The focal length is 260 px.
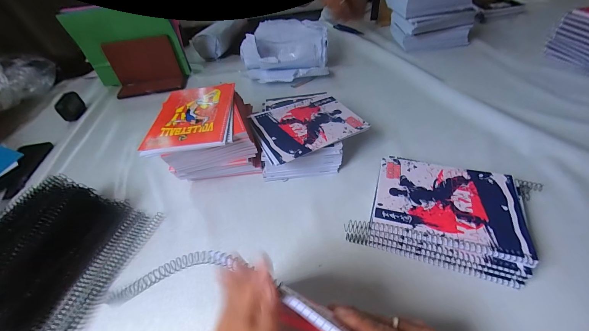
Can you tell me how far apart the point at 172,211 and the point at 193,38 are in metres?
0.684

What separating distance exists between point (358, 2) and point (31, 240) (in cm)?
100.5

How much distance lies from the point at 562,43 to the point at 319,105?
70.8 centimetres

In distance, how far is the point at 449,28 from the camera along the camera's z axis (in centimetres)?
79.2

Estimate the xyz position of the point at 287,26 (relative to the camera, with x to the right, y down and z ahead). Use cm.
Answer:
(-2.4, -46.3, 86.4)

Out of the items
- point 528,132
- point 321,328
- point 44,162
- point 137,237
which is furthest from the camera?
point 44,162

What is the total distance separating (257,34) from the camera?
88.8 cm

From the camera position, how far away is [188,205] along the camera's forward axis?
48.0cm

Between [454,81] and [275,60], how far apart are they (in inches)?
21.07

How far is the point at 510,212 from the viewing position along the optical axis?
367mm

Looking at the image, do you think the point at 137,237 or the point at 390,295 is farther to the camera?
the point at 137,237

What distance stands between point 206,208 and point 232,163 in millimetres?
94

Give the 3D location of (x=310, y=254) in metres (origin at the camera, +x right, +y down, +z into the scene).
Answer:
(0.025, 0.137, 0.397)

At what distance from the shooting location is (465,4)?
742 millimetres

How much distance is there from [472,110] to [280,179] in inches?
17.48

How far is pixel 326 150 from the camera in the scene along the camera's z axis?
1.578 feet

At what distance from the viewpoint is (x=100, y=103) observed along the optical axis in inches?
30.37

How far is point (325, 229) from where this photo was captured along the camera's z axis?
42.2cm

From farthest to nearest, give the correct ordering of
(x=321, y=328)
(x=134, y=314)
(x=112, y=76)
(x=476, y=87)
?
(x=112, y=76)
(x=476, y=87)
(x=134, y=314)
(x=321, y=328)

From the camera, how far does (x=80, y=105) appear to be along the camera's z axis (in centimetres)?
75.4

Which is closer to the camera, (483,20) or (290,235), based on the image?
(290,235)

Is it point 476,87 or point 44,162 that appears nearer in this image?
point 44,162

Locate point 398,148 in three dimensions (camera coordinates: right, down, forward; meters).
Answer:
(0.216, -0.036, 0.539)
